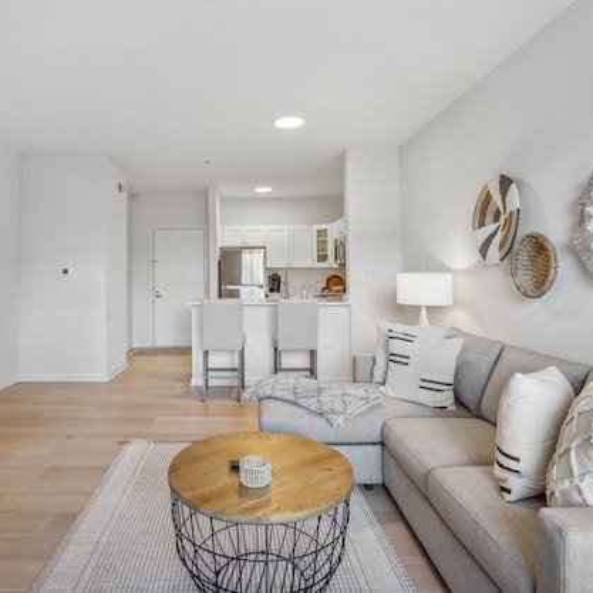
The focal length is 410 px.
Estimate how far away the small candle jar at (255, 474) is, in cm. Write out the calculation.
Edges: (253, 455), (253, 489)
Real span ≈ 11.1 cm
Apparent span = 489 - 455 = 34 px
Depth = focal length * real span / apparent span = 410 * 11.1 / 34 = 133.9 cm
